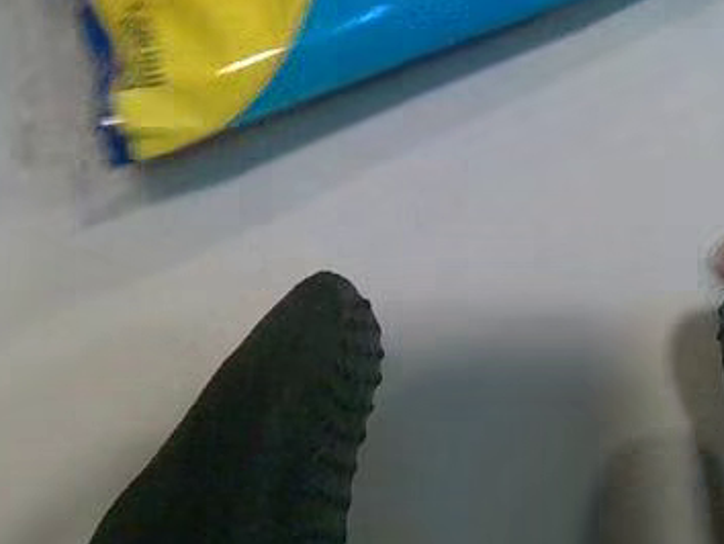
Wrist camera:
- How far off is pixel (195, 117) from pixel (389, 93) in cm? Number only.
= 4
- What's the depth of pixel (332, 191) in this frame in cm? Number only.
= 14
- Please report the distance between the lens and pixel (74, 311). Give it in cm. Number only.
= 13
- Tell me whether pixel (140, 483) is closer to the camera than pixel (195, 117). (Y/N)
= Y.
